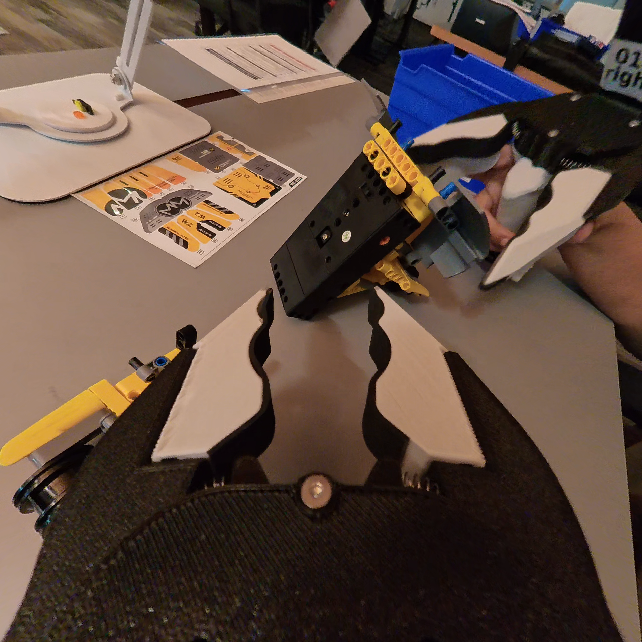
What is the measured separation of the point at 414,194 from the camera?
147 mm

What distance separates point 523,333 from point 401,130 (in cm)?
32.6

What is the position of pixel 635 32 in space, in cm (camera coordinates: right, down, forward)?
(17.5, -16.0, 15.0)

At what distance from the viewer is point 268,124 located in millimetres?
375

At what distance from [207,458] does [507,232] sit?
0.914 ft

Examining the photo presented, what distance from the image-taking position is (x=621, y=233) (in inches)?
10.32

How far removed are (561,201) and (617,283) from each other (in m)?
0.215

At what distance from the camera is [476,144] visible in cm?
20.4

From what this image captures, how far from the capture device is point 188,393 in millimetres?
77

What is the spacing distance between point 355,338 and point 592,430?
8.37 inches

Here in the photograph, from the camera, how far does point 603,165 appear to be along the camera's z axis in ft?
0.550

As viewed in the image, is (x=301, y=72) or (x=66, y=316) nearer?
(x=66, y=316)

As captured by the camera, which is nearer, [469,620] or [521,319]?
[469,620]

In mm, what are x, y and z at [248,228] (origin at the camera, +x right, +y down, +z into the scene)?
(-70, -89, 259)

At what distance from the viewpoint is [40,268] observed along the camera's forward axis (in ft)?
0.624

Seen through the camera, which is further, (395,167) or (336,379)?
(336,379)

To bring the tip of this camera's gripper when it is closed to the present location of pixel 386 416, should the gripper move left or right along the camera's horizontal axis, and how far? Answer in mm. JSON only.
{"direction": "right", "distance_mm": 17}

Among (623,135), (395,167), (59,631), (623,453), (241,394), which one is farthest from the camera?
(623,453)

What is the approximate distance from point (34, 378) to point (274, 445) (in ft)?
0.468

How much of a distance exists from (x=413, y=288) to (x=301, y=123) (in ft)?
1.116

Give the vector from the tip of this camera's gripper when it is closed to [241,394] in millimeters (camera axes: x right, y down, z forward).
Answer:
(-23, 35, -76)

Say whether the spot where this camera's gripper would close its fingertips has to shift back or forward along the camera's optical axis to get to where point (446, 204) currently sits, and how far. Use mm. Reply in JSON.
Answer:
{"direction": "back", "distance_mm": 23}

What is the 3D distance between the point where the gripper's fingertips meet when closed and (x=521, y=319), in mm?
244

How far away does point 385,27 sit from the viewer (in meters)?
3.809

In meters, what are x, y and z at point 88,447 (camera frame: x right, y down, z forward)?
(-0.108, 0.059, 0.125)

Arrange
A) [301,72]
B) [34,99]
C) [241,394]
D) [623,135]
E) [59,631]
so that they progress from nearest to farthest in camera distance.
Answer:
[59,631]
[241,394]
[623,135]
[34,99]
[301,72]

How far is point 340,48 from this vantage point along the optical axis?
235.3 cm
